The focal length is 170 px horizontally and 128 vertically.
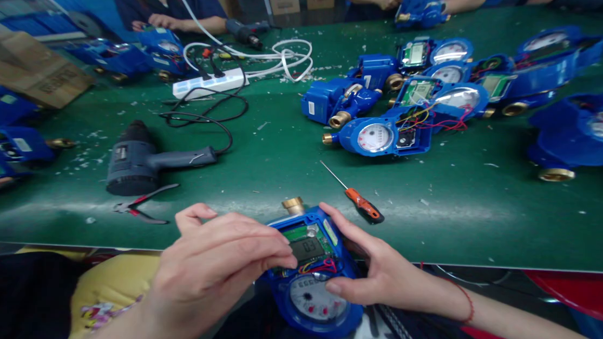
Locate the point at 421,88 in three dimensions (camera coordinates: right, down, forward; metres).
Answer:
(0.227, -0.204, 0.312)

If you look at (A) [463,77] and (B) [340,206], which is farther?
(A) [463,77]

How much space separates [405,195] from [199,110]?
59.6 cm

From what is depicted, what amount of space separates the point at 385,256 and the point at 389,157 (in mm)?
251

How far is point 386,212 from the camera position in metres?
0.293

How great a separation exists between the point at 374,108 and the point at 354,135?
0.239 m

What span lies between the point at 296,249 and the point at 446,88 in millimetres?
425

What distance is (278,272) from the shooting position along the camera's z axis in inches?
6.75

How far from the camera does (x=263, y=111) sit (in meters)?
0.475

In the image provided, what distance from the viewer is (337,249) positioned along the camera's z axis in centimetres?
16.9

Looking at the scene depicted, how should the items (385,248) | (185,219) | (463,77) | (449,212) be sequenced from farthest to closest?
(463,77)
(449,212)
(385,248)
(185,219)

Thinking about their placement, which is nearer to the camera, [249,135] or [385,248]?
[385,248]

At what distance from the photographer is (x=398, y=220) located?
0.284 metres

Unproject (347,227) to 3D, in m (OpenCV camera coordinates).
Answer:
(0.050, 0.083, 0.188)

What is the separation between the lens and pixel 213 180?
0.372 m

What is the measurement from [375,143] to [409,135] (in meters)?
0.073

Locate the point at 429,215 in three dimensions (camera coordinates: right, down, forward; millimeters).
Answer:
(209, 100, 282)

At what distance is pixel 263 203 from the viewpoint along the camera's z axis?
0.330 m

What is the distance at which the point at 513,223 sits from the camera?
0.264 m

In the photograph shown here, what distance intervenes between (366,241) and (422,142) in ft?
0.837

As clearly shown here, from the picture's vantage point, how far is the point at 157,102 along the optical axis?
558 mm

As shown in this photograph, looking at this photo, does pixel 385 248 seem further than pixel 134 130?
No

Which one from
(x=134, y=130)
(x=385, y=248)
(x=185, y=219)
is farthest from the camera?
(x=134, y=130)
